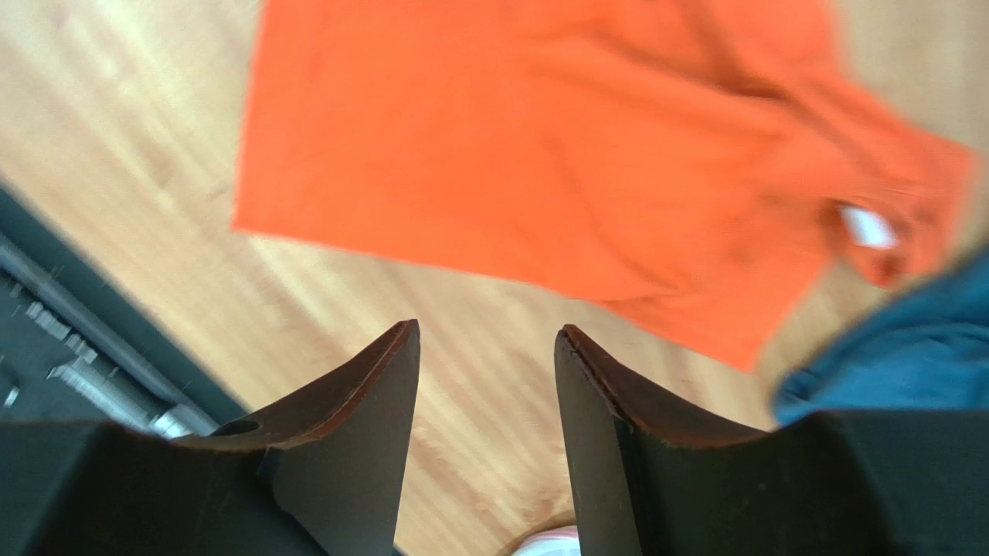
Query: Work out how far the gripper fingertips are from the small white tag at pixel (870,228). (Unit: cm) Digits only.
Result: 33.0
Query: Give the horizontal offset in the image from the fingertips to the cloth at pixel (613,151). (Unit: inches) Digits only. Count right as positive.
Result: +2.8
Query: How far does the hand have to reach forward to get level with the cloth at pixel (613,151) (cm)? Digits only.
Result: 15.3
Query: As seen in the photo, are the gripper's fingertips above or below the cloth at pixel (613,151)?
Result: below
